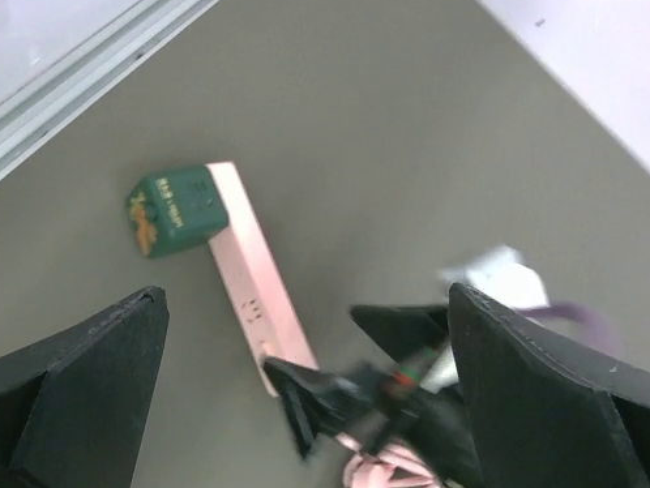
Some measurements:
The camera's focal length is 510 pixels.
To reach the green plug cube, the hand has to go left.
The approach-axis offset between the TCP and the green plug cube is 7.1 inches.
